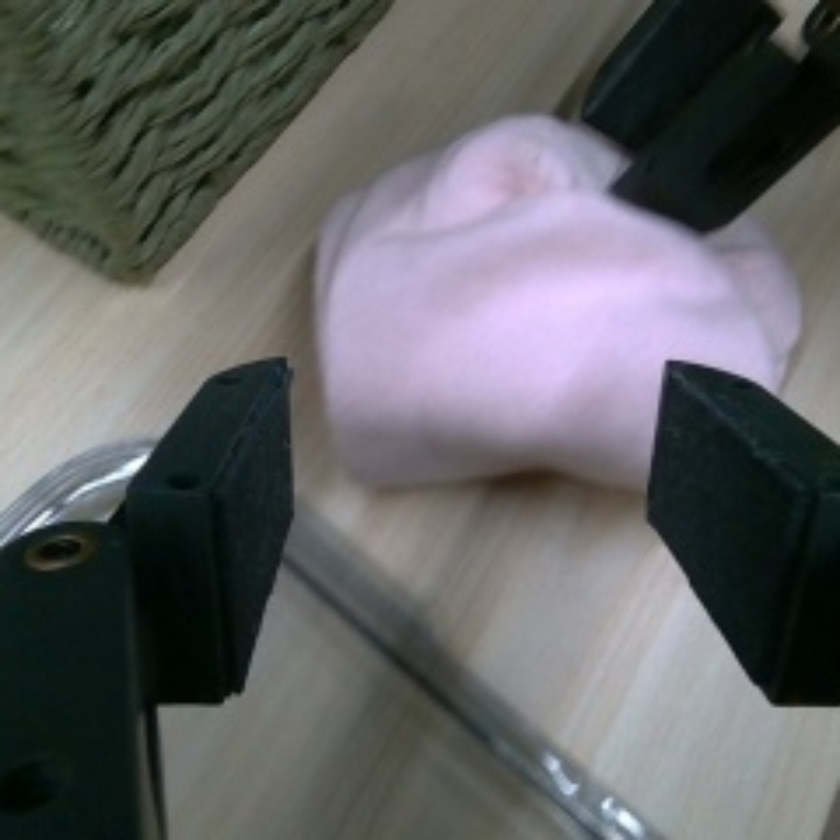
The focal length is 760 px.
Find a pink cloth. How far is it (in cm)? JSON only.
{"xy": [537, 316], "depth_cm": 13.4}
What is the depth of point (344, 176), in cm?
19.1
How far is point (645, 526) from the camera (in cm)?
16.1
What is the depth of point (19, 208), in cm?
17.0
